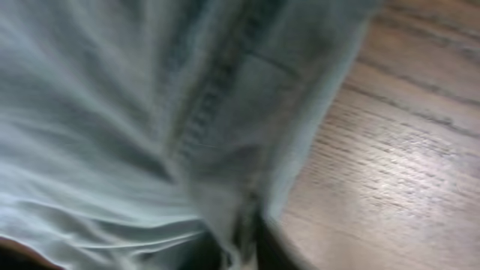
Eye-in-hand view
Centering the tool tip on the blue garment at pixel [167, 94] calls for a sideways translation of 1.1 inches to the left.
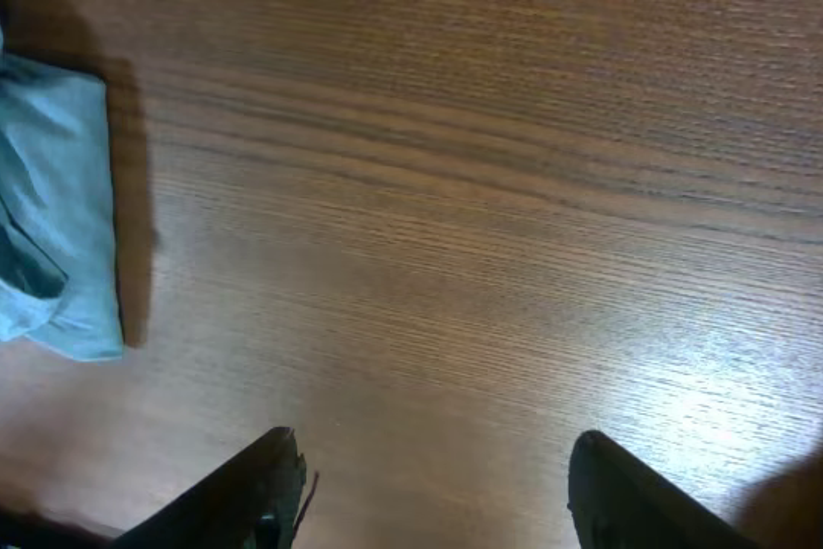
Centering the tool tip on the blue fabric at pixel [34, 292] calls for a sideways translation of 7.8 inches to the left.
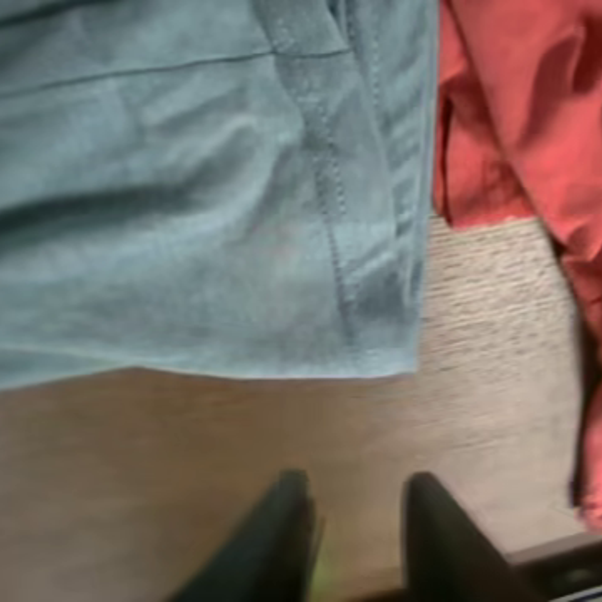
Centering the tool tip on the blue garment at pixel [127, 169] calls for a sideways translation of 2.6 inches to the left.
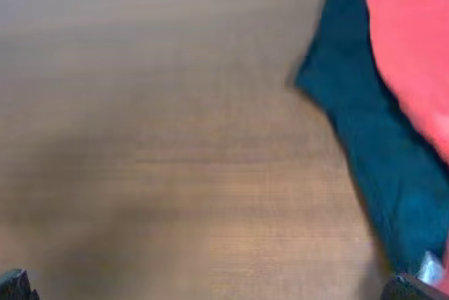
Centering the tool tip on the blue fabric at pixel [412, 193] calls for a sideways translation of 6.9 inches to the right.
